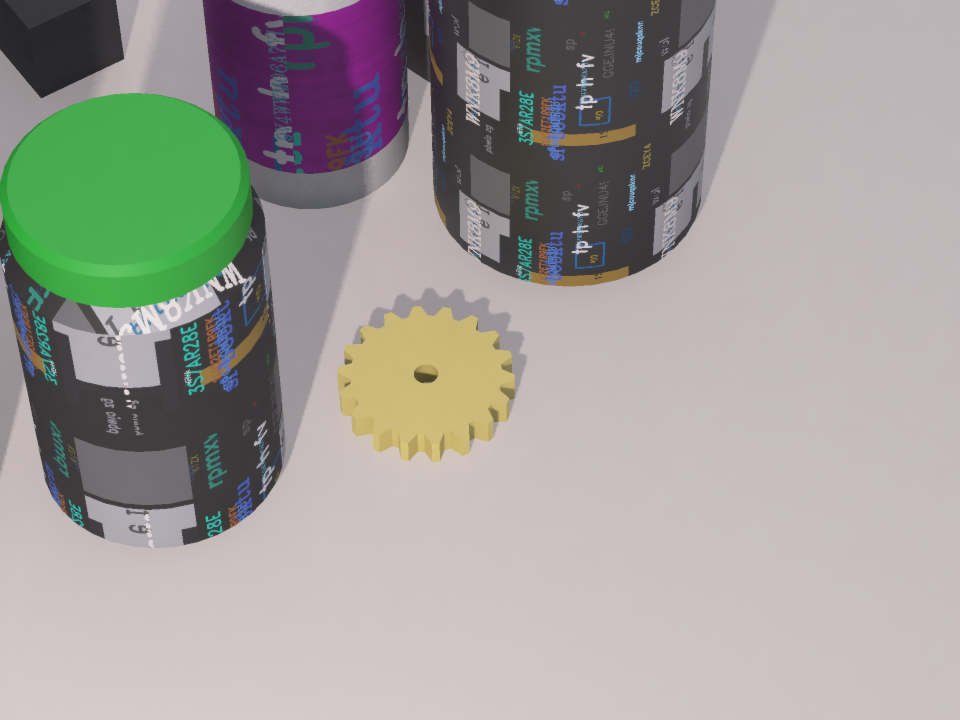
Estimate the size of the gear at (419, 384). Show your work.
Physical span: about 4.8 cm
Edge pixels: (338, 384), (514, 384)
Span in the image = 514 - 338 = 176 px
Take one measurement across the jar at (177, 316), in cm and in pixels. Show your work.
Physical span: about 6.3 cm
Edge pixels: (15, 332), (272, 308)
Span in the image = sqrt((272 - 15)^2 + (332 - 308)^2) = 258 px
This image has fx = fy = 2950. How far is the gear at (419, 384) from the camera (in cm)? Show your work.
Distance = focal length * physical span / span in the image = 2950 * 4.8 / 176 = 80.5 cm
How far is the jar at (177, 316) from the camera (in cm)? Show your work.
Distance = focal length * physical span / span in the image = 2950 * 6.3 / 258 = 72.0 cm
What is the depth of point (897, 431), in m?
0.793
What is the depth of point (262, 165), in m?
0.835
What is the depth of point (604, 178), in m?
0.785
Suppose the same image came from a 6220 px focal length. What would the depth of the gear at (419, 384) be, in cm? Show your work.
Distance = focal length * physical span / span in the image = 6220 * 4.8 / 176 = 169.6 cm
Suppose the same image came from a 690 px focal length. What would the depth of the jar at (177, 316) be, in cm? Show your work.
Distance = focal length * physical span / span in the image = 690 * 6.3 / 258 = 16.8 cm
